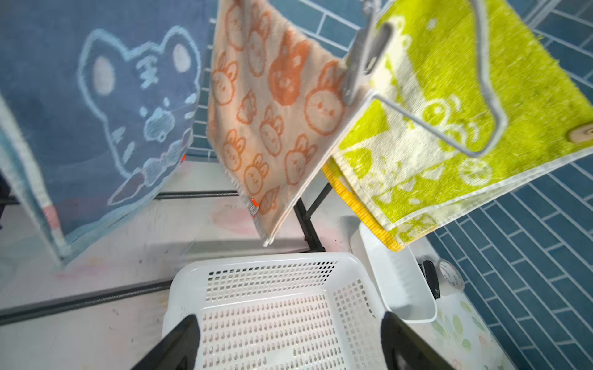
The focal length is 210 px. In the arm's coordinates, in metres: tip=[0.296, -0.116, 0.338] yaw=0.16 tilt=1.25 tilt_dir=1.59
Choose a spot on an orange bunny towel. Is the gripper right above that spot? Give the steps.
Orange bunny towel: pixel (281, 117)
Going straight down, the gripper lands: below the picture
Error right in the picture ~ -0.002 m
Error up in the picture ~ 0.221 m
Picture right, in the arm's axes = (cos(yaw), sin(yaw)) = (cos(0.16), sin(0.16)) = (0.987, 0.159)
Picture up, in the arm's axes = (-sin(yaw), cos(yaw)) = (-0.159, 0.987)
Move = error right * picture right + error up * picture up = -0.002 * (0.987, 0.159) + 0.221 * (-0.159, 0.987) = (-0.037, 0.218) m
Goal = tip + move = (0.296, -0.116) + (-0.037, 0.218) = (0.259, 0.102) m
Distance to move = sqrt((-0.037)**2 + 0.218**2) = 0.221 m
Lined up (within 0.02 m)? 0.221 >= 0.02, so no
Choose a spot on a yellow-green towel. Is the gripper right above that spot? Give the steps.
Yellow-green towel: pixel (406, 181)
Going straight down, the gripper lands: below the picture
Error right in the picture ~ 0.174 m
Error up in the picture ~ 0.174 m
Picture right, in the arm's axes = (cos(yaw), sin(yaw)) = (cos(0.16), sin(0.16)) = (0.987, 0.159)
Picture up, in the arm's axes = (-sin(yaw), cos(yaw)) = (-0.159, 0.987)
Move = error right * picture right + error up * picture up = 0.174 * (0.987, 0.159) + 0.174 * (-0.159, 0.987) = (0.144, 0.199) m
Goal = tip + move = (0.296, -0.116) + (0.144, 0.199) = (0.440, 0.083) m
Distance to move = sqrt(0.144**2 + 0.199**2) = 0.246 m
Lined up (within 0.02 m)? 0.246 >= 0.02, so no
